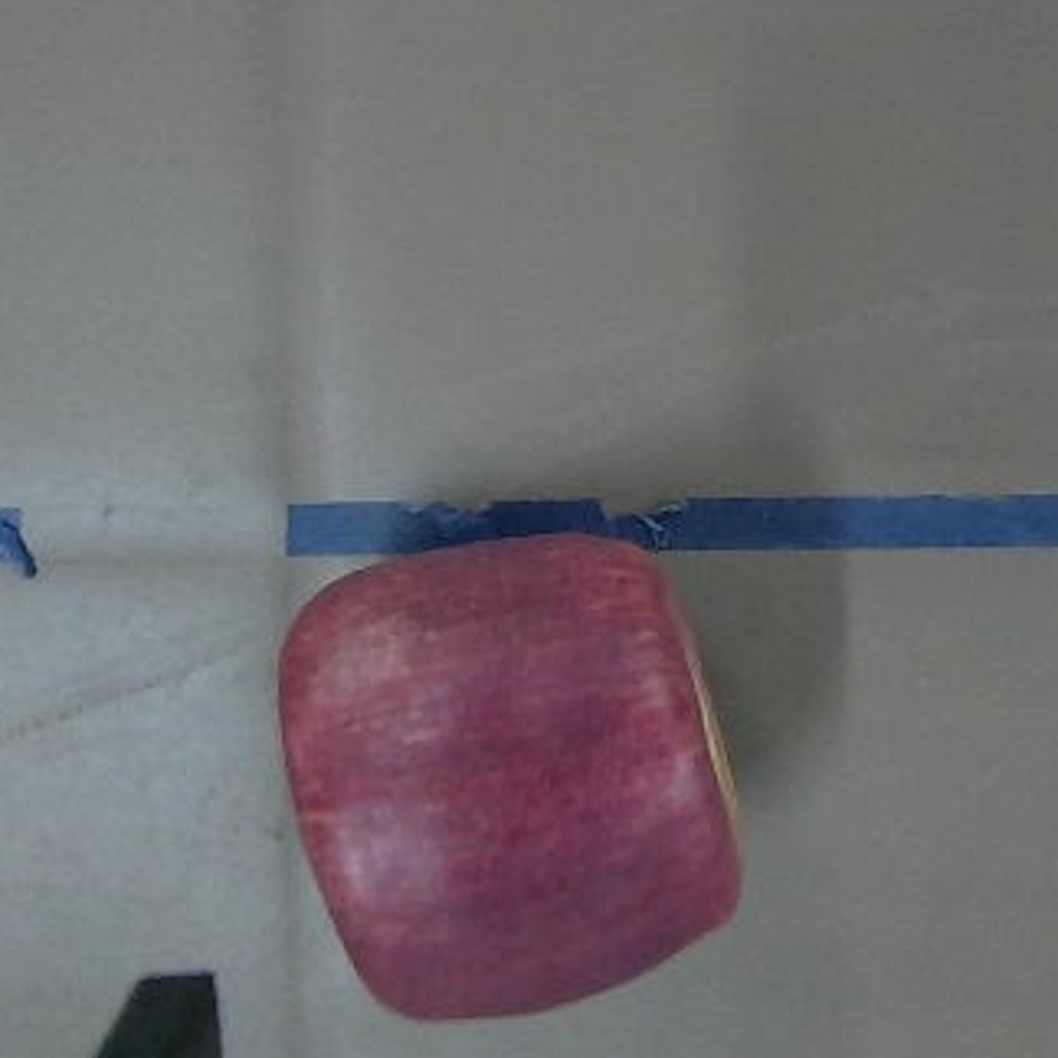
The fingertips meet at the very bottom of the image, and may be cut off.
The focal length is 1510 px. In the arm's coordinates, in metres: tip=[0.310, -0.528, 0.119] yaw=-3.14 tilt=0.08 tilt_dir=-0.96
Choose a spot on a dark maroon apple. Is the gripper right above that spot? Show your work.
Dark maroon apple: at (512, 797)
Spot straight below the gripper: (666, 840)
Offset right in the image ≈ -0.022 m
Offset up in the image ≈ 0.007 m
Image right, in the arm's axes = (cos(yaw), sin(yaw)) = (cos(-3.14), sin(-3.14)) = (-1.000, -0.002)
Image up, in the arm's axes = (-sin(yaw), cos(yaw)) = (0.002, -1.000)
Move = offset right × image right + offset up × image up = -0.022 × (-1.000, -0.002) + 0.007 × (0.002, -1.000) = (0.022, -0.007) m
New position = tip + move = (0.310, -0.528) + (0.022, -0.007) = (0.332, -0.535) m
Length of the move = √(0.022² + (-0.007)²) = 0.023 m
Lined up (within 0.02 m)? 0.023 ≥ 0.02, so no
